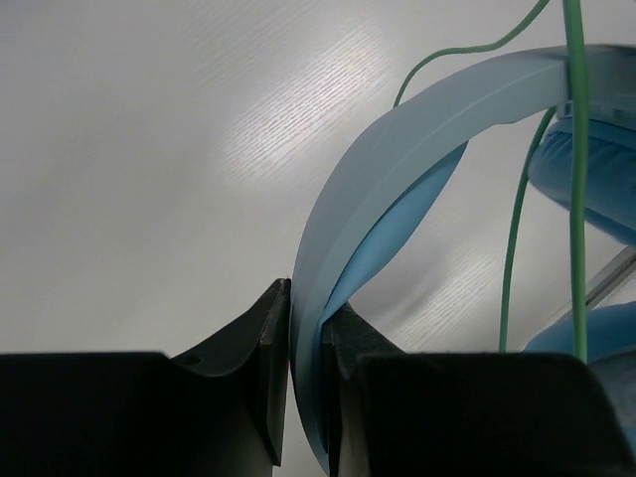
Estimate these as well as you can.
Which is more close to camera, the spot at pixel (271, 443) or the spot at pixel (35, 73)?

spot at pixel (271, 443)

camera distance: the spot at pixel (89, 53) less than the earcup at (595, 169)? Answer yes or no.

no

Which has the larger distance to the camera, the spot at pixel (161, 182) or the spot at pixel (359, 319)?

spot at pixel (161, 182)

Guess how far the spot at pixel (375, 136) is from the lens. Report lengths in inches.

4.5

How far is the spot at pixel (317, 110) from where the picture was taken? Report lengths in inches.

13.8

How distant is the spot at pixel (375, 136) from the earcup at (595, 169)? Report lengths in inches.

2.8

